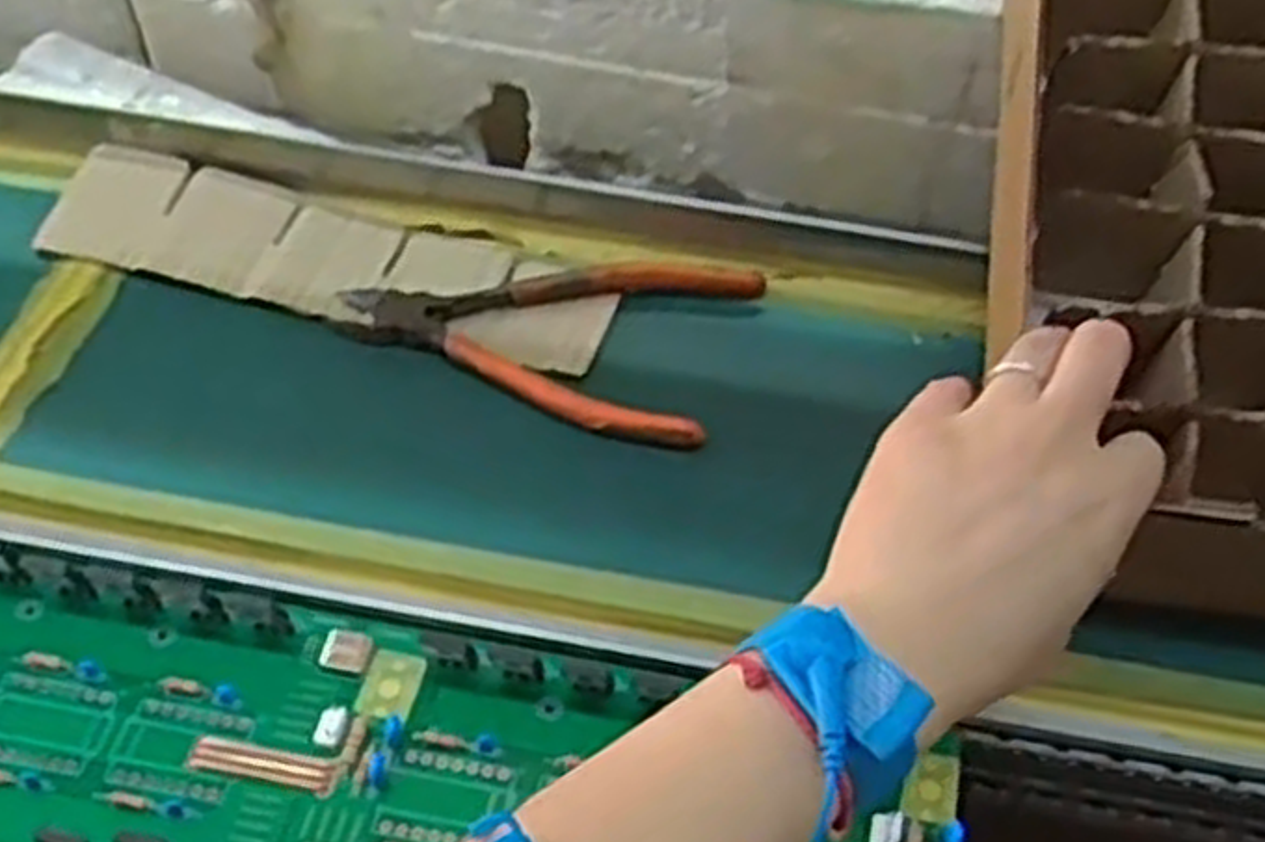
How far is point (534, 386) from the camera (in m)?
0.541
